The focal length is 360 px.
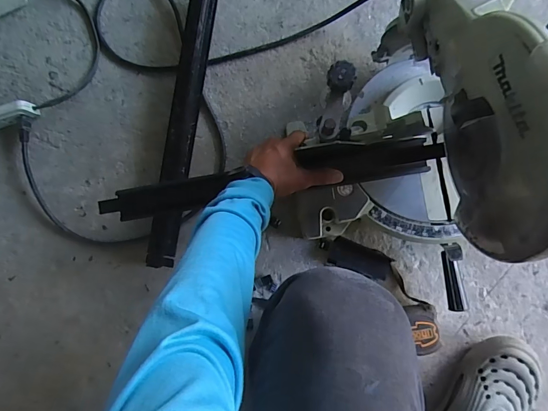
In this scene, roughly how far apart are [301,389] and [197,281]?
0.125 meters

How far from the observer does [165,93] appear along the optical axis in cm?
70.9

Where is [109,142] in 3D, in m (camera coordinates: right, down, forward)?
(-0.343, -0.132, 0.734)

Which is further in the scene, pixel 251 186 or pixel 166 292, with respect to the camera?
pixel 251 186

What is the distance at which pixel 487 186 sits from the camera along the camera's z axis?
0.419m

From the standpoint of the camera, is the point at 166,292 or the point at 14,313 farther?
the point at 14,313

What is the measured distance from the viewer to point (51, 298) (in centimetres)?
70.1

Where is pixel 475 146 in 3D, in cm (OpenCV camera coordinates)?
(22.4, -6.7, 42.2)

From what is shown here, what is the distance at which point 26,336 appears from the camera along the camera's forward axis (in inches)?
28.00

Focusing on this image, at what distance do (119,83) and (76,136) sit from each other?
0.465ft

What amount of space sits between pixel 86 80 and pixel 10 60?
188 mm

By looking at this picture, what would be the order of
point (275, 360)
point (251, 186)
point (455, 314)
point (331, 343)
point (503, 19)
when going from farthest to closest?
point (455, 314) → point (251, 186) → point (503, 19) → point (275, 360) → point (331, 343)

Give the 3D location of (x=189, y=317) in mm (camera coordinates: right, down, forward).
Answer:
(-70, 92, 297)

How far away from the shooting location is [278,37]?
2.318ft

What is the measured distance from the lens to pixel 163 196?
679mm

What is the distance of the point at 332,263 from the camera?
675 millimetres

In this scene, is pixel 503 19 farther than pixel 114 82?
No

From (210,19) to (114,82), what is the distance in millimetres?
235

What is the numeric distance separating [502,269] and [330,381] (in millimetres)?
526

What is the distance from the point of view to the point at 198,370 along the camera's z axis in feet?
0.874

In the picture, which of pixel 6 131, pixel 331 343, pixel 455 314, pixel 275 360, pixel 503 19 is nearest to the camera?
pixel 331 343

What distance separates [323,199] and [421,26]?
0.935 ft

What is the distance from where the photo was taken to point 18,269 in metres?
0.726
